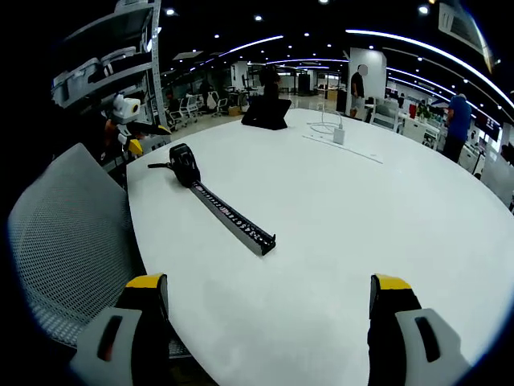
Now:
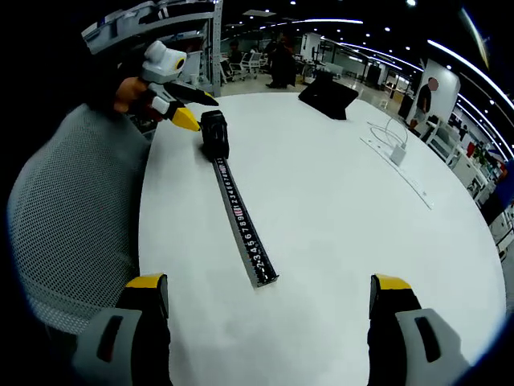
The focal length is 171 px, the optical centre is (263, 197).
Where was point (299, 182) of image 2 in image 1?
[264, 179]
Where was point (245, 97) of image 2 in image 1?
[196, 135]
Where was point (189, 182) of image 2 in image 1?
[174, 206]
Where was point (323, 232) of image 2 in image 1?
[297, 205]
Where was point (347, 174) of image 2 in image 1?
[300, 163]
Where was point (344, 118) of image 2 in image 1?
[285, 126]
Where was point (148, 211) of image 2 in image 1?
[145, 238]
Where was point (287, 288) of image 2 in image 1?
[286, 251]
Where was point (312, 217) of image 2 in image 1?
[284, 198]
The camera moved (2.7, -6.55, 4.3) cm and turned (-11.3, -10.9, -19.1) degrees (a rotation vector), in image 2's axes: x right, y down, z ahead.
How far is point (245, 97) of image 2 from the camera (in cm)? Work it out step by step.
Match in image 1: (196, 135)
Lens distortion: too large to triangulate
Depth by eye ≈ 59.9 cm
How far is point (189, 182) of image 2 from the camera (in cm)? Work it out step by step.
Match in image 1: (174, 206)
Lens distortion: too large to triangulate
Depth by eye ≈ 27.9 cm
